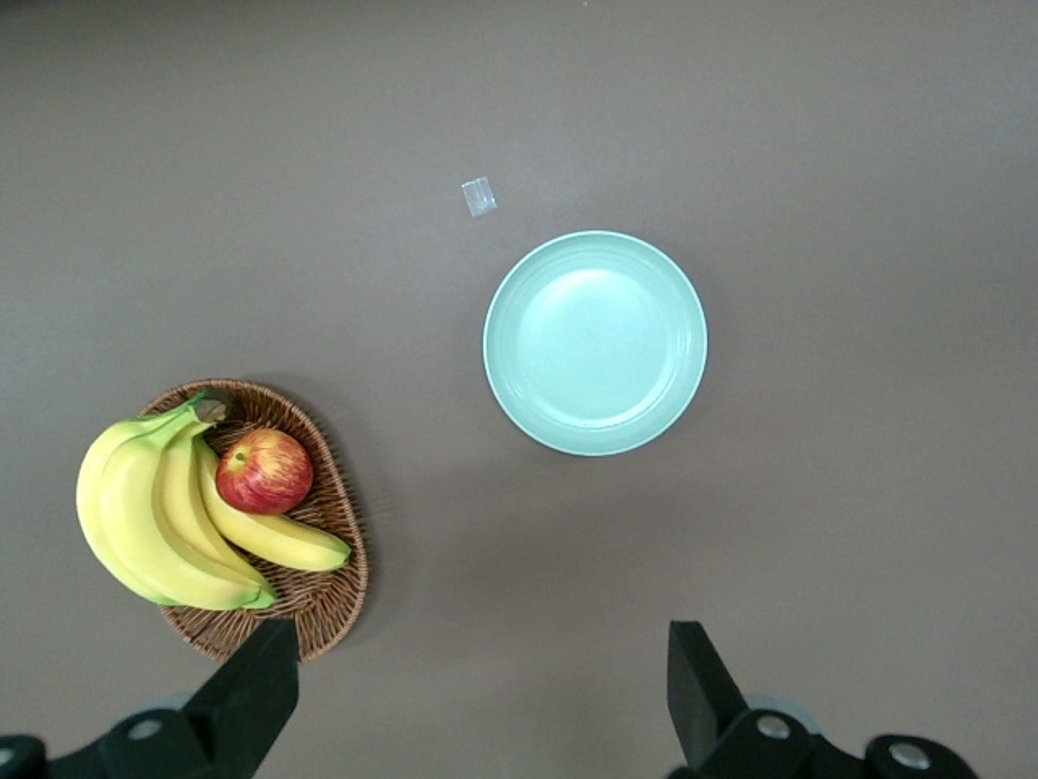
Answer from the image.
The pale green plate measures 198 mm across.
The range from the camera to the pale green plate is 573 mm.
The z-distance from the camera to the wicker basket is 590 mm.
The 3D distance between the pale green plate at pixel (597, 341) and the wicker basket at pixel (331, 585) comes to 337 mm.
